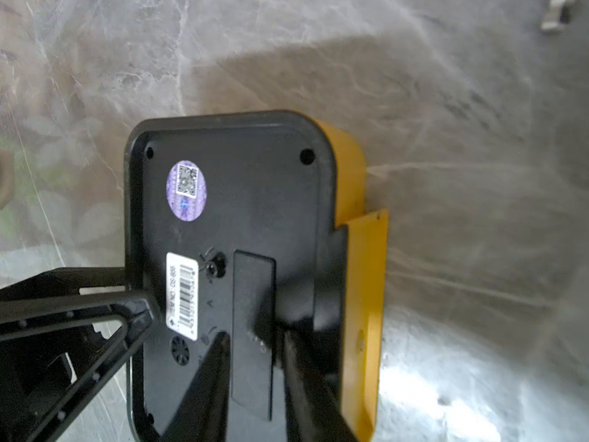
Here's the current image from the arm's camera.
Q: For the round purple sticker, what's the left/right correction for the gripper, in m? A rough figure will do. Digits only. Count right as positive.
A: -0.03
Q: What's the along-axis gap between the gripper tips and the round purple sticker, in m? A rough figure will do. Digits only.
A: 0.04
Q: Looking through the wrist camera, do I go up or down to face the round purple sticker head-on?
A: up
